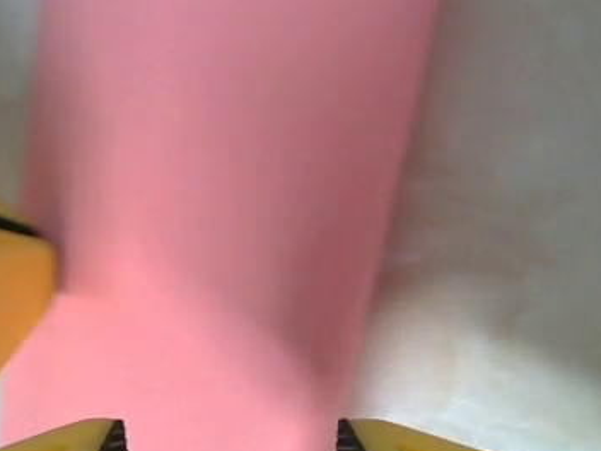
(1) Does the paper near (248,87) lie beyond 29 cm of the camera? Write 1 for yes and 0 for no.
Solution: 0
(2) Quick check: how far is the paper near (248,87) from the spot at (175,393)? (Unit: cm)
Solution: Around 6.8 cm.
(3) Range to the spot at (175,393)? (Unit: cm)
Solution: Around 14.6 cm.
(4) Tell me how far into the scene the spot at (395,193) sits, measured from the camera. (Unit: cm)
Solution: Around 11.9 cm.
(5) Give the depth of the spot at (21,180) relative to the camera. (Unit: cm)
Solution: Around 15.5 cm.
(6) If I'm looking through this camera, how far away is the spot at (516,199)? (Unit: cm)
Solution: Around 11.1 cm.
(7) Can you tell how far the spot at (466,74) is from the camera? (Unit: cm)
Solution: Around 11.1 cm.
